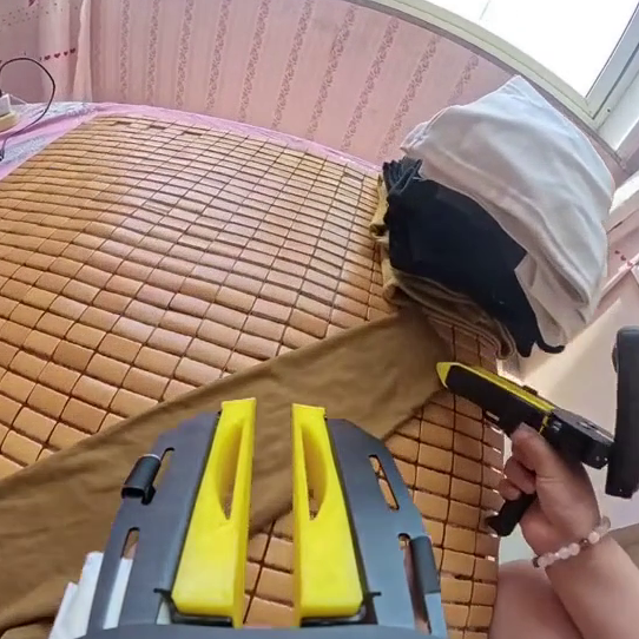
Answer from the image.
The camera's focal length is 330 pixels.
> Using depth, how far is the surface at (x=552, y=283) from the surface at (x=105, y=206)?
Close to 47.7 centimeters.
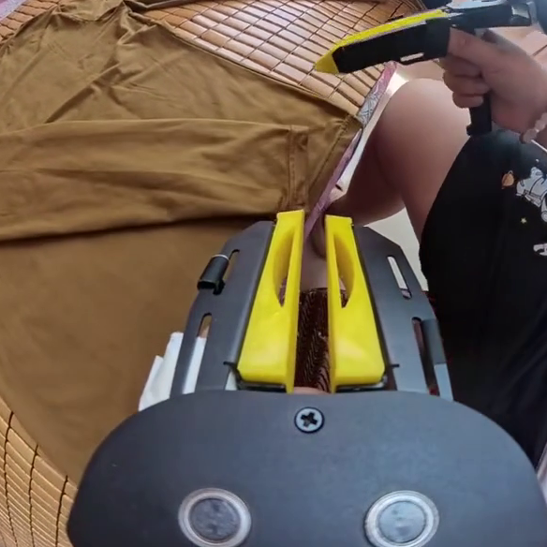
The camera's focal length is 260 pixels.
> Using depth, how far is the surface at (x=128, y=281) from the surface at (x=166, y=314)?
Close to 4.3 centimeters.
